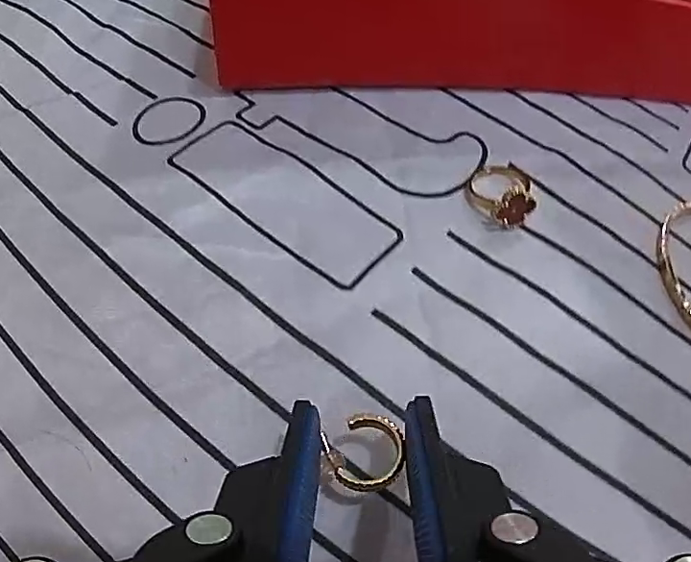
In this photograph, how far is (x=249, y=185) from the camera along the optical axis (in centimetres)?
18.0

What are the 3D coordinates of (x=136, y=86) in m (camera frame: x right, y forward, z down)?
(-0.079, 0.205, -0.073)

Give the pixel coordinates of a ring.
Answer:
(504,199)

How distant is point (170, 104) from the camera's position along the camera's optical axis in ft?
0.654

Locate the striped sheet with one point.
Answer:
(72,311)

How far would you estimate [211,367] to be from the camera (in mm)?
147

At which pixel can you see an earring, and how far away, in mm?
[365, 453], 137 mm

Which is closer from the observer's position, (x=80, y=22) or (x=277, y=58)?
(x=277, y=58)

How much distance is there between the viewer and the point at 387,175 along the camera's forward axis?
0.186 metres

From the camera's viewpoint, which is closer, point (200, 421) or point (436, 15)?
point (200, 421)

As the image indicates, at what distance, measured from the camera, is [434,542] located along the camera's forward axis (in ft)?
0.260

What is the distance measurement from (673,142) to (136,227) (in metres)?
0.200

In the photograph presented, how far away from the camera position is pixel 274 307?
0.516 feet

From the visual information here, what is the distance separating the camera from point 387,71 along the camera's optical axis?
0.201 meters

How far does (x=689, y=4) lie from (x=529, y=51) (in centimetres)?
6.8

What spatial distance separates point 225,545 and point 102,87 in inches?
7.31

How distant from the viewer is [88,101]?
0.199 metres

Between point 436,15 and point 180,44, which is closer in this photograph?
point 436,15

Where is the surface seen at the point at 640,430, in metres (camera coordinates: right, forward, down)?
(0.079, 0.142, 0.041)
